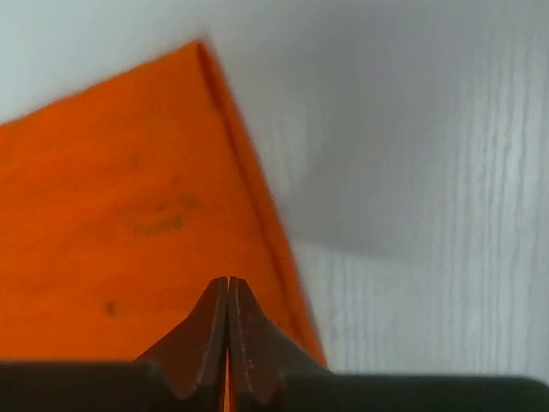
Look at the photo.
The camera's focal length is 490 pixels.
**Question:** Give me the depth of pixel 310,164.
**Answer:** 7 in

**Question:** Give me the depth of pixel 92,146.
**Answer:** 7 in

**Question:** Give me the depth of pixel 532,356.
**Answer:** 7 in

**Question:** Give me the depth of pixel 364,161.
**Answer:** 6 in

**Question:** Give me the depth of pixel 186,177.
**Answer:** 7 in

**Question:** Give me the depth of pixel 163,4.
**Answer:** 6 in

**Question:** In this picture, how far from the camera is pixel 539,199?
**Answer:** 6 in

